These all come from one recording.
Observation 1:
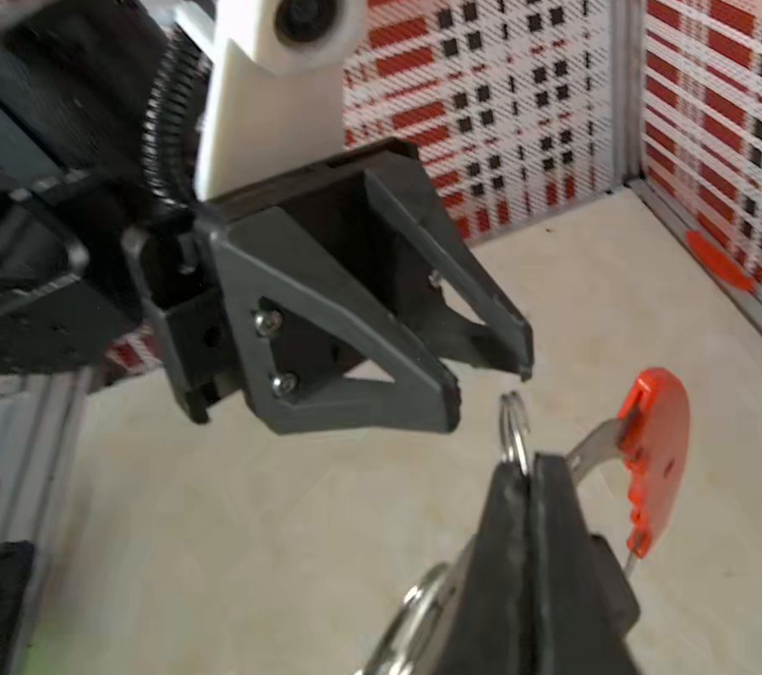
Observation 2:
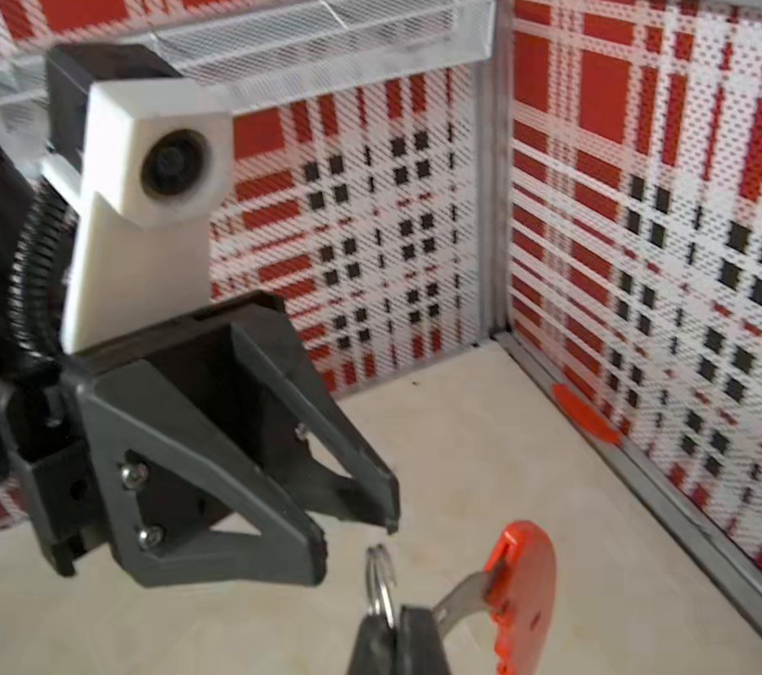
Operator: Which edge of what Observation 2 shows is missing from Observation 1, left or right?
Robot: right
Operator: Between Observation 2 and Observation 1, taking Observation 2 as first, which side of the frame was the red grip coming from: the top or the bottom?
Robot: the bottom
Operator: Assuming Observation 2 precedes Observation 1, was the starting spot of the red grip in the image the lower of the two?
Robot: yes
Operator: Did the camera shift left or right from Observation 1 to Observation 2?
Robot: right
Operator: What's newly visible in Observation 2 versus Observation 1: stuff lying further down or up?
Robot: up
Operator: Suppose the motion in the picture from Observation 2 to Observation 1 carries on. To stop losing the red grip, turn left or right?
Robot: right
